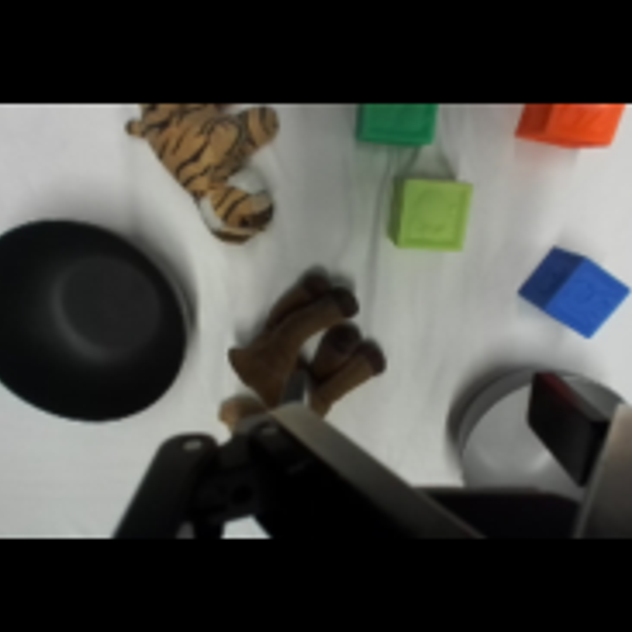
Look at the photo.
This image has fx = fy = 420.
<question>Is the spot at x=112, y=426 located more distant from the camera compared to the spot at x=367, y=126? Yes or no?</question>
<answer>Yes</answer>
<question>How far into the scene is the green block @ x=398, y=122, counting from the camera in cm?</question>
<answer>~31.8 cm</answer>
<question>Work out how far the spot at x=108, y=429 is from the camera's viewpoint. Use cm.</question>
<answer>~45.8 cm</answer>
